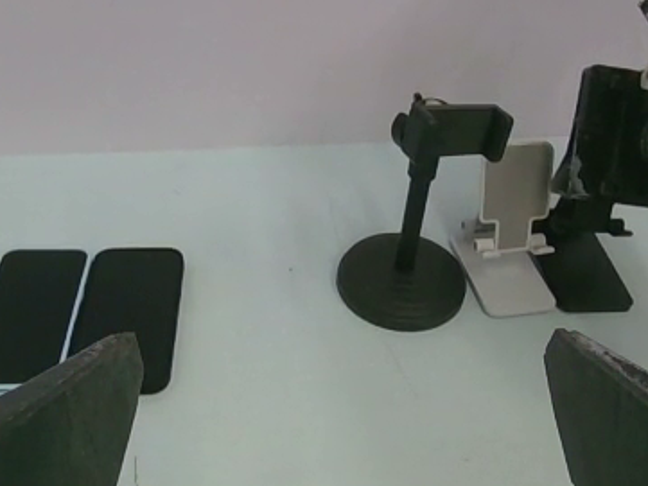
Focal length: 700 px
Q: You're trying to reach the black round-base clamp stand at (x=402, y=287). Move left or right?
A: Looks like right.
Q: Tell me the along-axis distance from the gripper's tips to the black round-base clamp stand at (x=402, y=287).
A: The black round-base clamp stand at (x=402, y=287): 27.4 cm.
